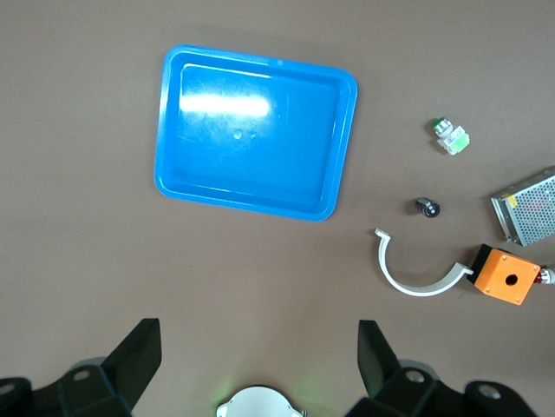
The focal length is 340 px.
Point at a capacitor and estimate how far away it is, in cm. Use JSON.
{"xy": [427, 208], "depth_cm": 57.9}
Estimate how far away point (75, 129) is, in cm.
62.6
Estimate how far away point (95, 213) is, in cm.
66.0
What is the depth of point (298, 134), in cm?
61.0
